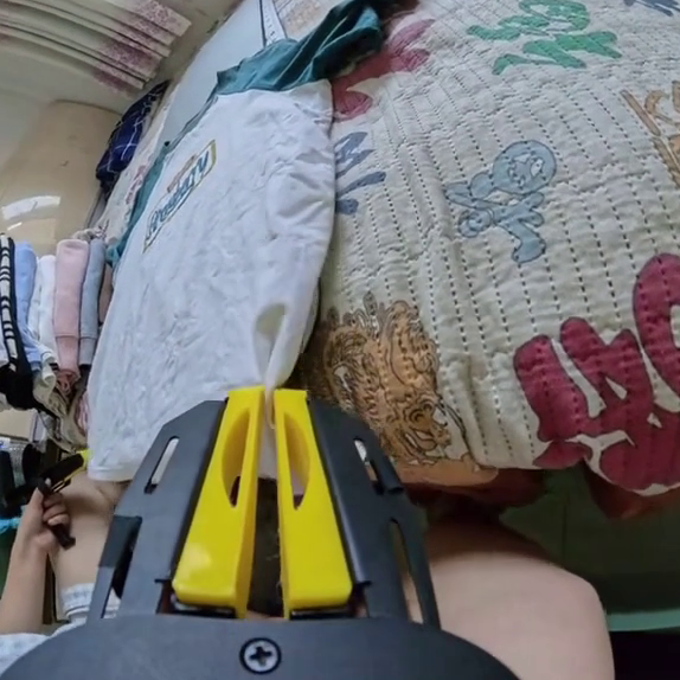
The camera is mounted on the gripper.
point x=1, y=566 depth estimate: 19 inches
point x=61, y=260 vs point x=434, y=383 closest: point x=434, y=383
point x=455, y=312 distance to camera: 6 inches
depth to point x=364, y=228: 8 inches
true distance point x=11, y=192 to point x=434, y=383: 77 inches
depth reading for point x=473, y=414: 6 inches
